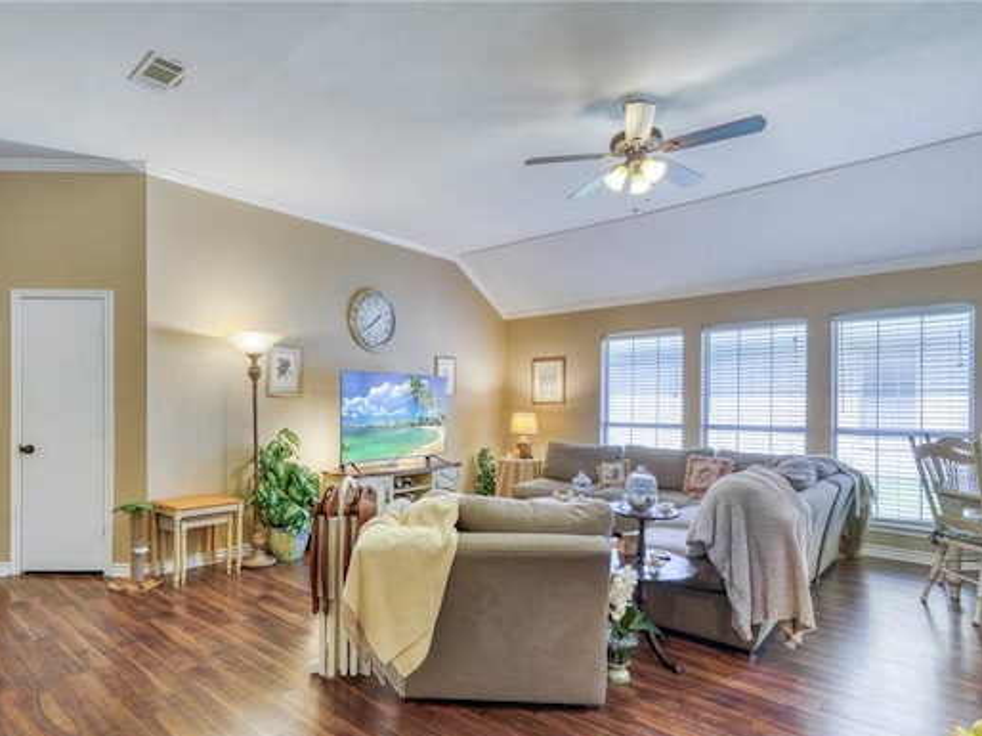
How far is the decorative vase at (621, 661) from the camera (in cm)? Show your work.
Endpoints: (623, 632), (620, 684)
Physical size ≈ 24.2 cm
Size in the image = √((623 − 620)² + (684 − 632)²) = 52 px
Focal length ≈ 570 px
Depth = focal length × physical size ÷ size in the image = 570 × 24.2 ÷ 52 = 265.3 cm
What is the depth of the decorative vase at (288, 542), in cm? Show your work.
Endpoints: (267, 542), (308, 542)
Physical size ≈ 33.7 cm
Size in the image = 308 − 267 = 41 px
Depth = focal length × physical size ÷ size in the image = 570 × 33.7 ÷ 41 = 468.5 cm
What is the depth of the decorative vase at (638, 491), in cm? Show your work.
Endpoints: (641, 465), (641, 511)
Physical size ≈ 26.3 cm
Size in the image = 511 − 465 = 46 px
Depth = focal length × physical size ÷ size in the image = 570 × 26.3 ÷ 46 = 325.9 cm
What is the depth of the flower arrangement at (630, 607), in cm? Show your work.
Endpoints: (623, 565), (650, 635)
Physical size ≈ 34.5 cm
Size in the image = √((650 − 623)² + (635 − 565)²) = 75 px
Depth = focal length × physical size ÷ size in the image = 570 × 34.5 ÷ 75 = 262.2 cm
